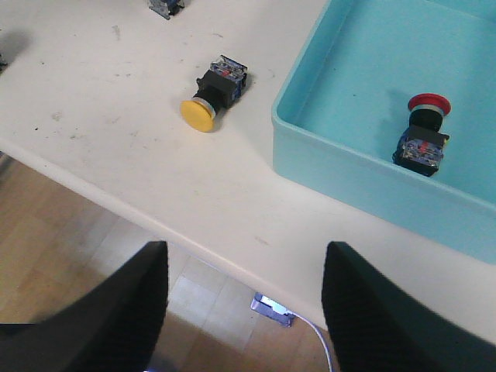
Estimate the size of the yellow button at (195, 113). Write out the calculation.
Real size ≈ 3.9 cm
Opposite edges: (180, 103), (213, 127)
Apparent size = √((213 - 180)² + (127 - 103)²) = 41 px
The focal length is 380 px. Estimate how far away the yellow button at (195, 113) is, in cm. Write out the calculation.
Depth = focal length · real size / apparent size = 380 · 3.9 / 41 = 36.1 cm
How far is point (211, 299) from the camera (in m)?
1.101
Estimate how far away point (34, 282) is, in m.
1.071
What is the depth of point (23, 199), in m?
1.169
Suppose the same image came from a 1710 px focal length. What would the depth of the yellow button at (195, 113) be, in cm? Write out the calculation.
Depth = focal length · real size / apparent size = 1710 · 3.9 / 41 = 162.7 cm
